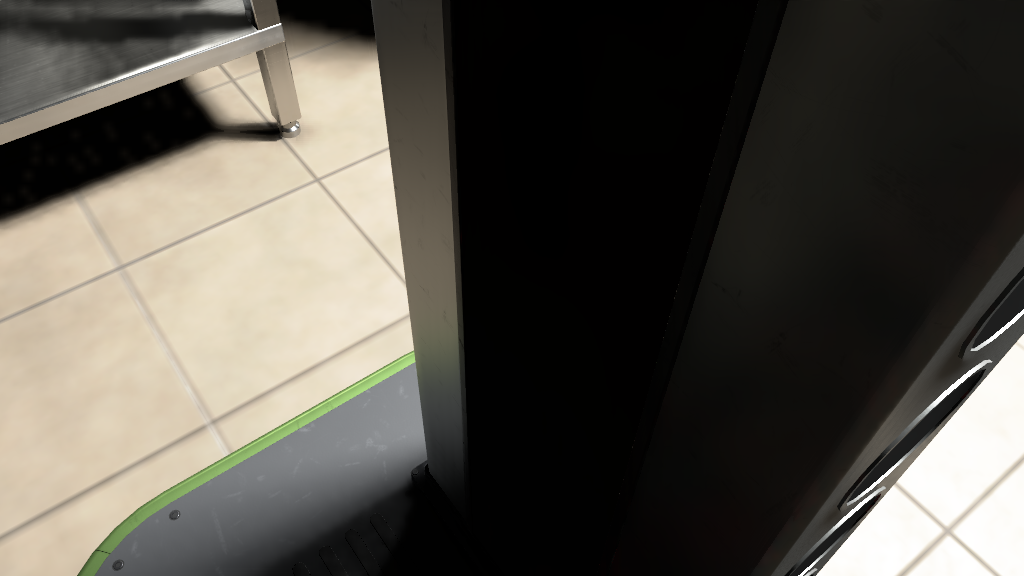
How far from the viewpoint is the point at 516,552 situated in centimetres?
53.5

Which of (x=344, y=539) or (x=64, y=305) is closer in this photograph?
(x=344, y=539)

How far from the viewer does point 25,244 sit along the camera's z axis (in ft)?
3.75

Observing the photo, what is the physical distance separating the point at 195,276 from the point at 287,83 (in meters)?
0.32

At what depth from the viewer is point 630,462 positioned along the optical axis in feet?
1.06

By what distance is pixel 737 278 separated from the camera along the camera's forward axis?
21.7cm

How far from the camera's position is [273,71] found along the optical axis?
1.20 meters

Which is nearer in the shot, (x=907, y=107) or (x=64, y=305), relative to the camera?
(x=907, y=107)

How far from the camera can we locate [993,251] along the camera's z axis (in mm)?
154

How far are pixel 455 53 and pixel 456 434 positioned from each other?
294 millimetres

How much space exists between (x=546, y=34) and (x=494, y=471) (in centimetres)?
31.2

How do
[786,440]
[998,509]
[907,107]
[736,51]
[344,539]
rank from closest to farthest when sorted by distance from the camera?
[907,107] → [736,51] → [786,440] → [344,539] → [998,509]

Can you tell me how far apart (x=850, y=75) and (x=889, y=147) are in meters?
0.02

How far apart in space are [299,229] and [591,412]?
3.005 ft

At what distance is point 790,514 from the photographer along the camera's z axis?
0.818ft

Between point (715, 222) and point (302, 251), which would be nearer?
point (715, 222)

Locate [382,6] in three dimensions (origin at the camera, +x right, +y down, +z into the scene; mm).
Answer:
(-50, -109, 319)

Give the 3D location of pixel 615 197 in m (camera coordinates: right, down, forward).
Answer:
(0.031, -0.027, 0.246)

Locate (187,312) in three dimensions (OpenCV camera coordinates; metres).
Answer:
(-0.425, 0.032, 1.076)

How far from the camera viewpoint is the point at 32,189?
121.3 centimetres

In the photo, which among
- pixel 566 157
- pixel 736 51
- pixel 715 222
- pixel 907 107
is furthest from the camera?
pixel 566 157

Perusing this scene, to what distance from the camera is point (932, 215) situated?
0.16 meters

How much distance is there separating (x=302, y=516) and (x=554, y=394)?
14.03 inches
